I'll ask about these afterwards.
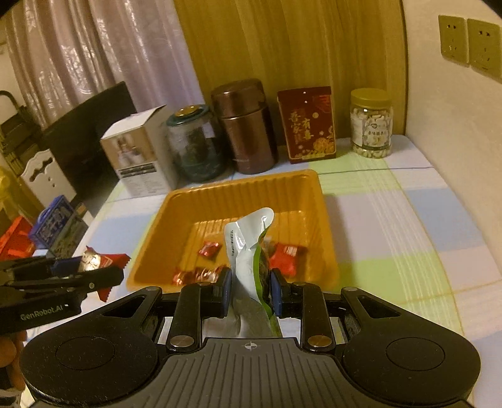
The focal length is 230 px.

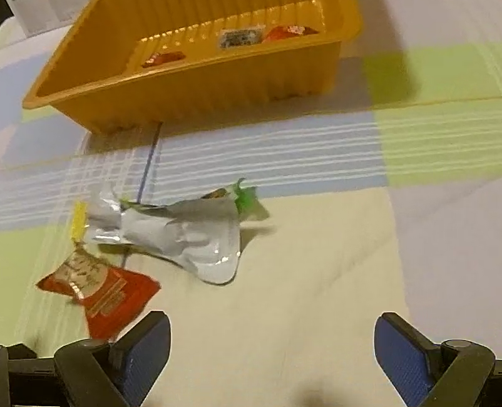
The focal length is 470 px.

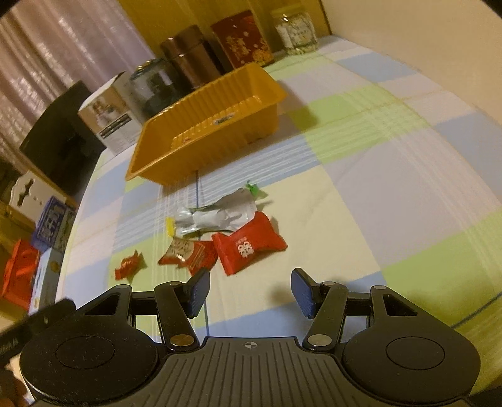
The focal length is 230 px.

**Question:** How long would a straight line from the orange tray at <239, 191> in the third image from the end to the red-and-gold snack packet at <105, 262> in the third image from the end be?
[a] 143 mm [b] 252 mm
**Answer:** b

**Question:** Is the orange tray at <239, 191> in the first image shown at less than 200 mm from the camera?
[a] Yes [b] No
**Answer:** b

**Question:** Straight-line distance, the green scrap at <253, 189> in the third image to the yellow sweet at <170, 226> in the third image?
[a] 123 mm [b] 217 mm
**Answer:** a

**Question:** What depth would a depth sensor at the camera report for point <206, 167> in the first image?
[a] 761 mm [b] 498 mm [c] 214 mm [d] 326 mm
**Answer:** b

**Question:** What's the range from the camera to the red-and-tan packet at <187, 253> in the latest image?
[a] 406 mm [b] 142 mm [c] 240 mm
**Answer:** c

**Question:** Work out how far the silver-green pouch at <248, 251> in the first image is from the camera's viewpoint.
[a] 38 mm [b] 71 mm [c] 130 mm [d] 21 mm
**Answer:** c

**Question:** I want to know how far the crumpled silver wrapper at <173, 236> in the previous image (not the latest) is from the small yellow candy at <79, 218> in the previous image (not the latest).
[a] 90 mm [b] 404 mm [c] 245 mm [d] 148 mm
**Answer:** a

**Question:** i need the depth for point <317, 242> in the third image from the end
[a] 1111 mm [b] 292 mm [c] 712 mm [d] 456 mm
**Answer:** b

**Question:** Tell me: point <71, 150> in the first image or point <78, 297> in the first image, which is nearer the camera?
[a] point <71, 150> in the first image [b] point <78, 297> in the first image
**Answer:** b

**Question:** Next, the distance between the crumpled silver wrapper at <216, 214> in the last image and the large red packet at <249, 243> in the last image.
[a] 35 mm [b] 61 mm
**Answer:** b

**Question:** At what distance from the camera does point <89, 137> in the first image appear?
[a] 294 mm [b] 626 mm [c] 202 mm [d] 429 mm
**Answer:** b

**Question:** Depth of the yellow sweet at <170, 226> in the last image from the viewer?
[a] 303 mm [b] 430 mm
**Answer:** a

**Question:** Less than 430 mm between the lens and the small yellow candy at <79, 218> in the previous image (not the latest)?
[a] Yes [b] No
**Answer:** a

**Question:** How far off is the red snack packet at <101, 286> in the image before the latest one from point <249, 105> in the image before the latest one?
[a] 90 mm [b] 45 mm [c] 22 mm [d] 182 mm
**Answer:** d

